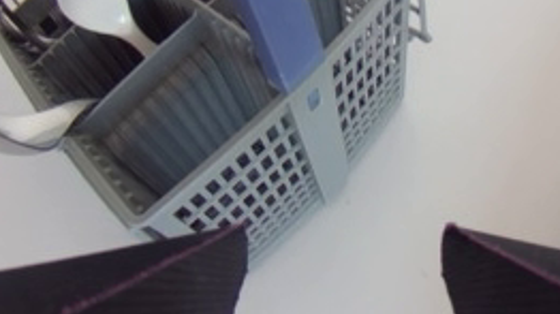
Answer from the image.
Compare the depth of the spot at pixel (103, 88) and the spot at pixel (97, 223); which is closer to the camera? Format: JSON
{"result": "spot at pixel (103, 88)"}
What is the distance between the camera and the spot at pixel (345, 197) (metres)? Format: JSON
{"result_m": 0.264}
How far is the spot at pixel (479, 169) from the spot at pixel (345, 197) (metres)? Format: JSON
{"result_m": 0.076}
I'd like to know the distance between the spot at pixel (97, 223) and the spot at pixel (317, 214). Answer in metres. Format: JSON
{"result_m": 0.138}
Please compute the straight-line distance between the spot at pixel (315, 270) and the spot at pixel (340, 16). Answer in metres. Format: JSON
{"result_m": 0.135}
